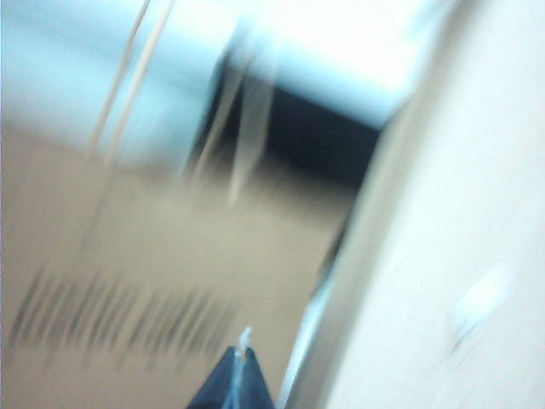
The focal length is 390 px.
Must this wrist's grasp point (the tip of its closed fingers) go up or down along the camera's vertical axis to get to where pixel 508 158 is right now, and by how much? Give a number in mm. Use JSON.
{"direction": "up", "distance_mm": 74}

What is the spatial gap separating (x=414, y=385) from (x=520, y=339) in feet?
0.333

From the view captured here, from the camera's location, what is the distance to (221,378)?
83mm

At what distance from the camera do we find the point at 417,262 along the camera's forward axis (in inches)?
11.19

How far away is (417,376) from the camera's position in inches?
11.77

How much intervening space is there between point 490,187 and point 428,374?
0.151 metres

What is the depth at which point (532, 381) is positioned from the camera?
335mm

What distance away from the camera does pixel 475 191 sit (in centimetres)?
28.4

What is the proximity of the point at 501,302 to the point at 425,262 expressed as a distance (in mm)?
79

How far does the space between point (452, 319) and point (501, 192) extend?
0.103m

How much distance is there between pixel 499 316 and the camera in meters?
0.309

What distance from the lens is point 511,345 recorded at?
12.54 inches

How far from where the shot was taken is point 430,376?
0.302 m

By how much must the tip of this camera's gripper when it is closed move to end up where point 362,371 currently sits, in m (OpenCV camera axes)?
(0.071, 0.086, 0.194)

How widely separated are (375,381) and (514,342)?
0.414ft

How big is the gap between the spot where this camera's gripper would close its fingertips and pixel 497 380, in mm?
315

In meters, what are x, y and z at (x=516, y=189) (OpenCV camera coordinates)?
(0.178, -0.012, 0.292)

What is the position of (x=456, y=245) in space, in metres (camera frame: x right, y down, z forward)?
(0.131, 0.030, 0.288)

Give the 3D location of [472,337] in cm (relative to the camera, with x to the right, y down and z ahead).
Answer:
(15.1, 10.4, 30.6)

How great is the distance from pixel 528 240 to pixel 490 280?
43 mm

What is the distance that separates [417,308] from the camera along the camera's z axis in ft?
0.952
